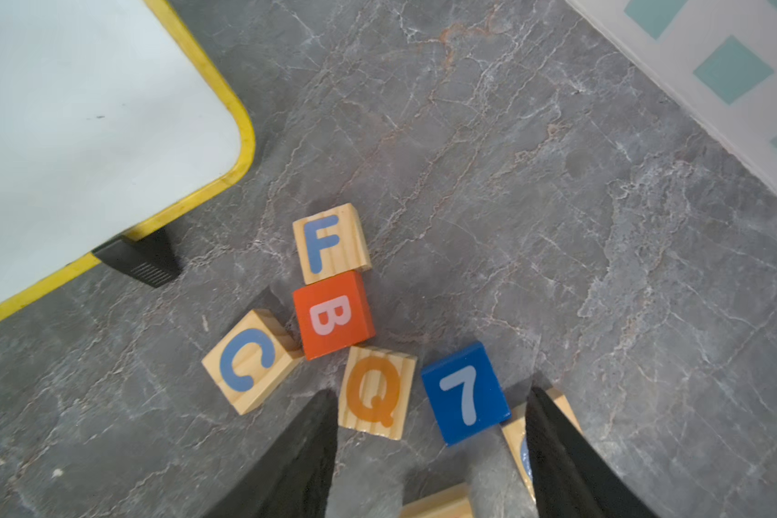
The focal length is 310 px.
**Question:** Pulling the whiteboard @ 119,132 toward the side edge of the photo it's farthest from: right or left?
**Answer:** right

**Question:** Which way should the camera pan to push the whiteboard @ 119,132 out of the frame as quickly as possible: right or left?
**Answer:** right

